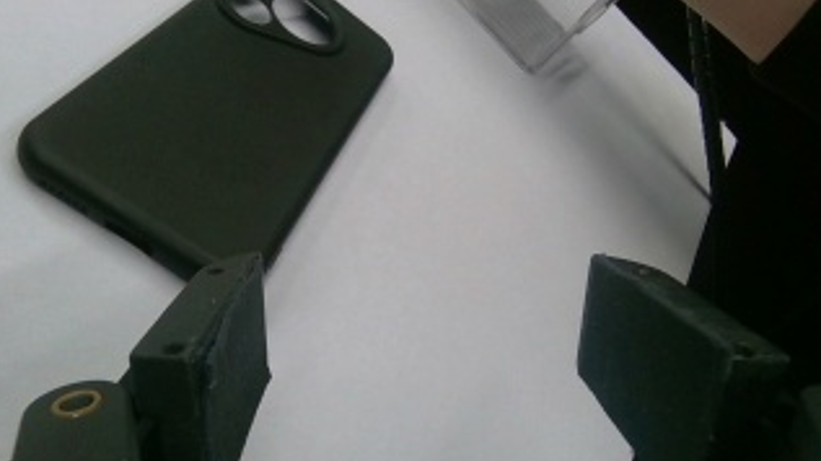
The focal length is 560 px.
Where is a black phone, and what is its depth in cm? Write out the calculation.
Location: (187, 146)
Edge pixels: (128, 52), (323, 176)
Size in pixels = sqrt((323 - 128)^2 + (176 - 52)^2) = 231 px
True size: about 7.5 cm
Depth = focal length * true size / size in pixels = 560 * 7.5 / 231 = 18.2 cm
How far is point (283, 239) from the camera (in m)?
0.184
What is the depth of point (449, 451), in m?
0.189
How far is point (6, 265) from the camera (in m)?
0.144
